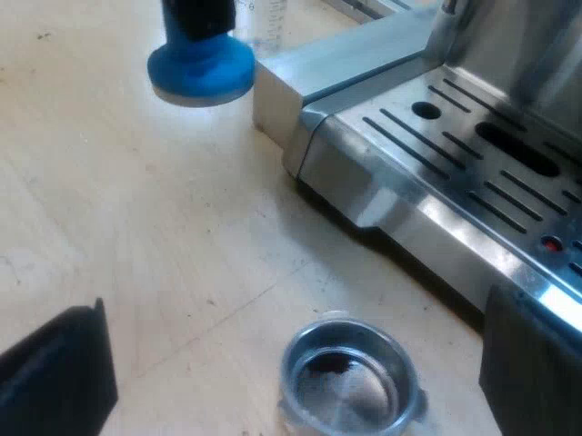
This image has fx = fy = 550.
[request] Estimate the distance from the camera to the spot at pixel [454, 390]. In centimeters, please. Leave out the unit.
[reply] 28.1
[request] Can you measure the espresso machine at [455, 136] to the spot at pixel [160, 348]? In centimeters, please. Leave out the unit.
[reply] 20.8
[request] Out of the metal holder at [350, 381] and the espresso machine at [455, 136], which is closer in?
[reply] metal holder
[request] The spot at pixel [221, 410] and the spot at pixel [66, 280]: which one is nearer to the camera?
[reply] spot at pixel [221, 410]
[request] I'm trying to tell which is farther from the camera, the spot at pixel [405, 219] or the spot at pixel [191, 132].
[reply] spot at pixel [191, 132]
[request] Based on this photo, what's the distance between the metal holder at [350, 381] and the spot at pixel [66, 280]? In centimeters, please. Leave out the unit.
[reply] 16.0
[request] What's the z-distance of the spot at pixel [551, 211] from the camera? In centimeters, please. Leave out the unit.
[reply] 29.8
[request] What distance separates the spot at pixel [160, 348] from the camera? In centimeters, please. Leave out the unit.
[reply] 28.0
